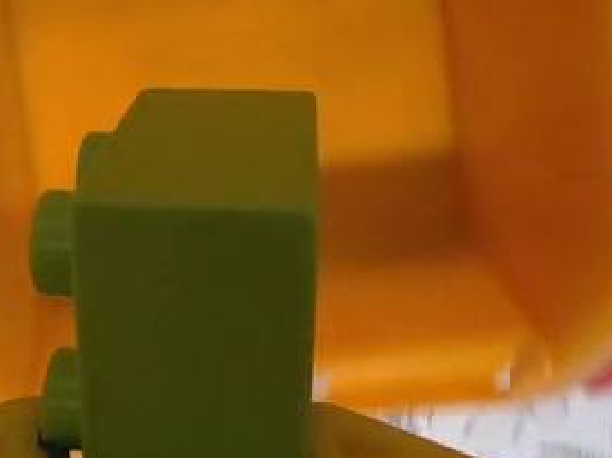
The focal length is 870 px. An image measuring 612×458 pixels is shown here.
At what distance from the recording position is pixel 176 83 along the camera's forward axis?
7.68 inches

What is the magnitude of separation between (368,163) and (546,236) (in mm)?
52

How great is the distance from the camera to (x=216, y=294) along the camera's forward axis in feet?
0.221

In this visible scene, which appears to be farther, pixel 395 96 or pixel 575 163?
pixel 395 96

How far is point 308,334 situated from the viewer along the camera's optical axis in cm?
6.9

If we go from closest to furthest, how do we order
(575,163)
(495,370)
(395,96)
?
(575,163)
(495,370)
(395,96)

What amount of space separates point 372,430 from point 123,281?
0.032 m

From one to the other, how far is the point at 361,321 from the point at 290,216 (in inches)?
4.64

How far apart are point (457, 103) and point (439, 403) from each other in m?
0.066

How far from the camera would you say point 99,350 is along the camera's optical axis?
69 millimetres

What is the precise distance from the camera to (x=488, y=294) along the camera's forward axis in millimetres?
189

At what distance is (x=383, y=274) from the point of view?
0.208 metres

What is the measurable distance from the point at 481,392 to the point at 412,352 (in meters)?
0.021

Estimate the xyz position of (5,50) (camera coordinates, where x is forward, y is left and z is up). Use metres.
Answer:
(0.181, 0.066, 0.039)

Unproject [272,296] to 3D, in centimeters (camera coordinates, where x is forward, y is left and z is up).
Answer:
(6.8, 0.3, -0.5)

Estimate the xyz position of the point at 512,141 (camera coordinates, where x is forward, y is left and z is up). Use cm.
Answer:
(17.5, -3.9, 1.7)

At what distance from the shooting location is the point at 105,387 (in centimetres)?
7.0

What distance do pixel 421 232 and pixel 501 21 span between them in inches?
2.35

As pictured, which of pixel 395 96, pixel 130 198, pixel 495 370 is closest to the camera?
pixel 130 198

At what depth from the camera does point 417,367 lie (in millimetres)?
176

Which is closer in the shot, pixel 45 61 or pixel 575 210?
pixel 575 210

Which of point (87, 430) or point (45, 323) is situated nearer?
point (87, 430)

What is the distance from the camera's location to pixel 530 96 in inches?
6.42
